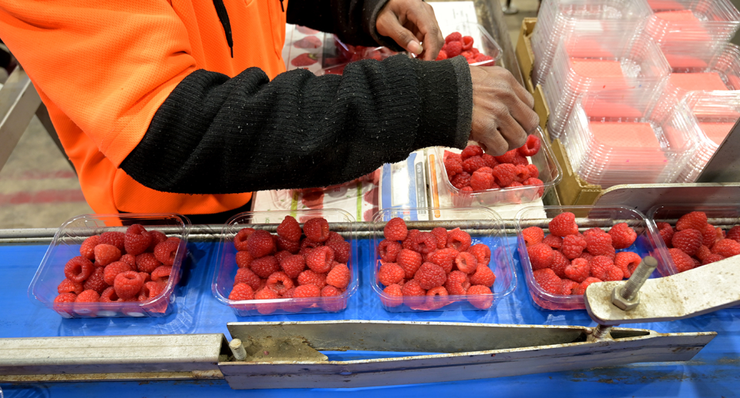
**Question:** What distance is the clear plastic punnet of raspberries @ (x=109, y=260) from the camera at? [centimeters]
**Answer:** Depth: 49.9 centimeters.

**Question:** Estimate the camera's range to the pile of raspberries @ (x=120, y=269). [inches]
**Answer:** I'd say 19.3 inches.

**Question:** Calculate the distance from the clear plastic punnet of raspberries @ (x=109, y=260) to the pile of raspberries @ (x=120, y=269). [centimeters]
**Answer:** approx 2.0 centimeters

